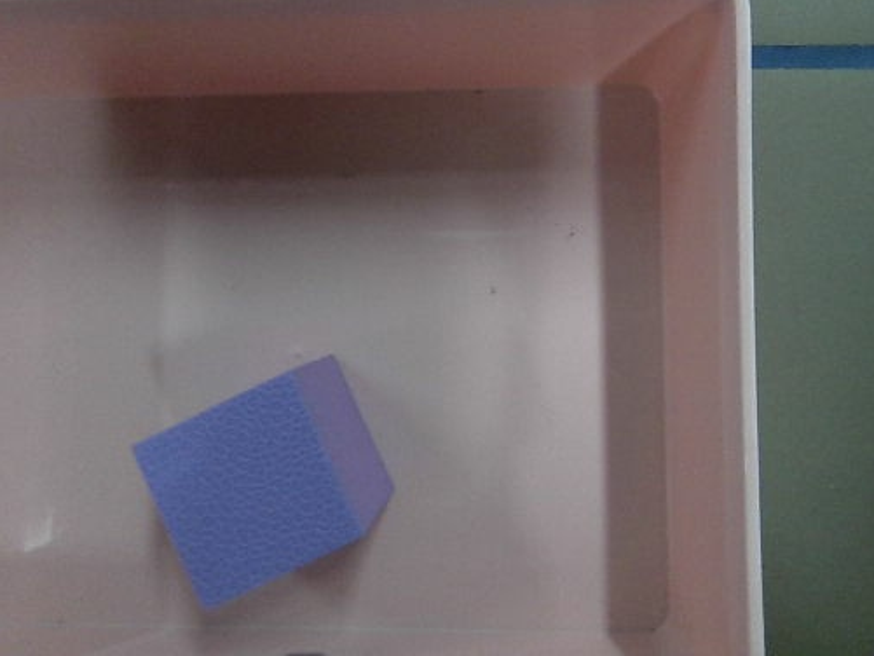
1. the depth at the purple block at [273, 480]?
around 277 mm
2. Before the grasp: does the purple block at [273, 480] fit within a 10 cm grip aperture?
yes
